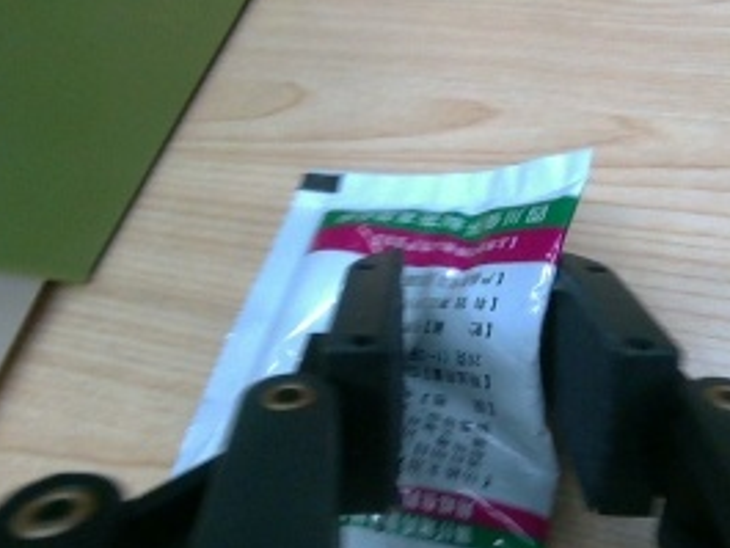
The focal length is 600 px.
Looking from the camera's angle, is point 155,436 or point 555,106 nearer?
point 155,436

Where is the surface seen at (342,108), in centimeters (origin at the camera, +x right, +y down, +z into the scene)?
(-0.5, -4.3, 15.5)

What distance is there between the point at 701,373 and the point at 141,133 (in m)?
0.133

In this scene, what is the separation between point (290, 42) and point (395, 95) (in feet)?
0.129

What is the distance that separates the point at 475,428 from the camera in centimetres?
9.4

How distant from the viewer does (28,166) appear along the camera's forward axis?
11.9cm

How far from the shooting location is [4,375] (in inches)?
5.17

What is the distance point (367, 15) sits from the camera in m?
0.174

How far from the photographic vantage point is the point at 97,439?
0.120 m

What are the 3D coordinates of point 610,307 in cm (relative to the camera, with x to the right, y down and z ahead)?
(3.3, 0.4, 7.8)

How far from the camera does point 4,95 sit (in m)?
0.112

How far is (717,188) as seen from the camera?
12.4cm

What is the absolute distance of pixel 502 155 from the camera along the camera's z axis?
0.139m

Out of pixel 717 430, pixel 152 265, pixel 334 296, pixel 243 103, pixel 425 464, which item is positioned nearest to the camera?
pixel 717 430

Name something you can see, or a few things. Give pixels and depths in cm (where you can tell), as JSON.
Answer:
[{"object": "white sachet", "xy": [439, 224]}, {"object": "lid", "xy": [9, 83], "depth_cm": 11.3}]

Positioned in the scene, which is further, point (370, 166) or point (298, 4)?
point (298, 4)

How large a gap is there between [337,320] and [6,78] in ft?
0.261
